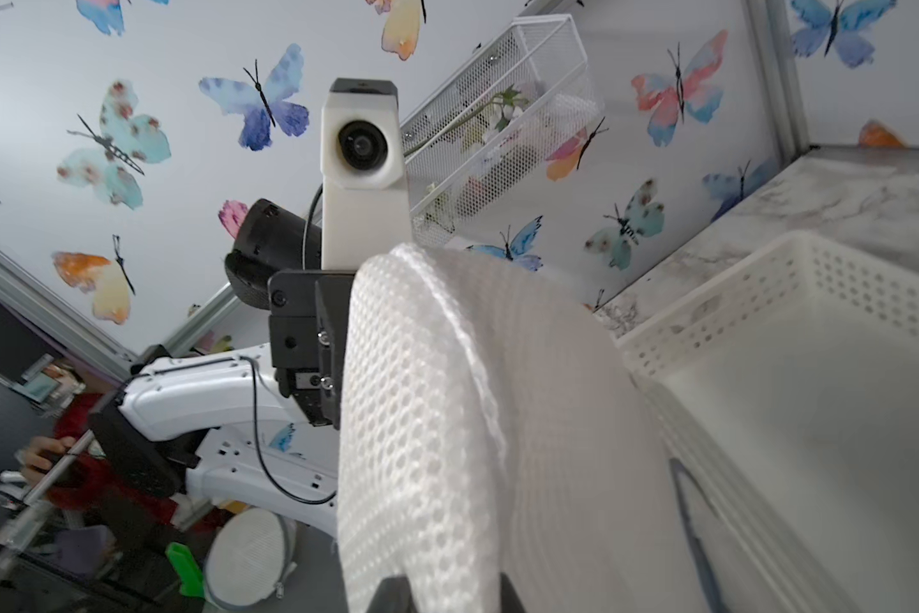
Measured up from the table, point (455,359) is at 40.2 cm.
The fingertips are 36.8 cm off the table.
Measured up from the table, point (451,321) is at 40.6 cm.
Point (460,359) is 40.2 cm above the table.
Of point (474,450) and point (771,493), point (474,450) is higher.
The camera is 44.7 cm above the table.
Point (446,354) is 40.4 cm above the table.
